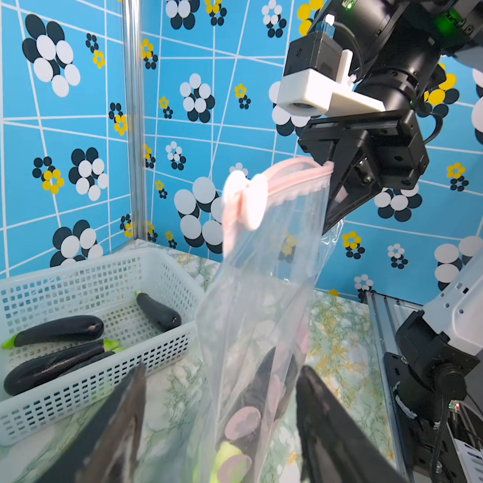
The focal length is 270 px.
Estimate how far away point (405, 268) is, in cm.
70.0
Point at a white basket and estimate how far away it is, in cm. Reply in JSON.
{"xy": [92, 287], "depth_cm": 57.2}
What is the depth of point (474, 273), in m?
0.35
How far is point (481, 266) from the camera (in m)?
0.35
